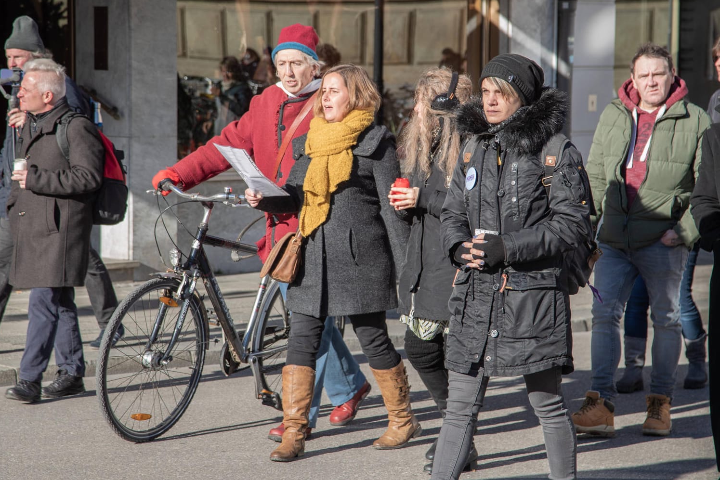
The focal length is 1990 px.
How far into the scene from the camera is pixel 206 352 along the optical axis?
11468 mm

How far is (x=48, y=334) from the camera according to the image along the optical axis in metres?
11.5

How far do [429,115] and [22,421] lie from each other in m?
3.05

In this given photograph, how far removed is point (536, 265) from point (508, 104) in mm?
656

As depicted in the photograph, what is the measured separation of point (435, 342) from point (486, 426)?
1676 mm

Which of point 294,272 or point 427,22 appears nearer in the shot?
point 294,272

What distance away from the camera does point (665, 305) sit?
11068 mm

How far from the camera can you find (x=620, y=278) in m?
11.1

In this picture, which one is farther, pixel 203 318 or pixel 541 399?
pixel 203 318

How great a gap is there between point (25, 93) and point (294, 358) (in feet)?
9.70

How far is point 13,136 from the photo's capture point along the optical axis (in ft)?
44.9

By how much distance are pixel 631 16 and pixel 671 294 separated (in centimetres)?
1694

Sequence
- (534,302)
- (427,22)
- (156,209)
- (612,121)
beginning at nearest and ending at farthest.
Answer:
(534,302) < (612,121) < (156,209) < (427,22)

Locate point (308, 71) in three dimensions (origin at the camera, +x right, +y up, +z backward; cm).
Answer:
(-28, 90, -1065)

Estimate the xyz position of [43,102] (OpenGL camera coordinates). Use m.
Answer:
(-1.85, 0.80, -11.61)

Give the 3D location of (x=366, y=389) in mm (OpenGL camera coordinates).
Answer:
(36, -850, -11287)

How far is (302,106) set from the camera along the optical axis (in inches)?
416

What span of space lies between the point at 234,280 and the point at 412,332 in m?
10.9

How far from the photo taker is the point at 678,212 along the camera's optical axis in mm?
10936

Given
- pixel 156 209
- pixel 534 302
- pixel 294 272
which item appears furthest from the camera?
pixel 156 209

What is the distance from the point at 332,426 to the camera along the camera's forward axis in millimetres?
11044

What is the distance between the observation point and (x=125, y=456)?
9725mm

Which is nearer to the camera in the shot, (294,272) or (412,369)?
(294,272)
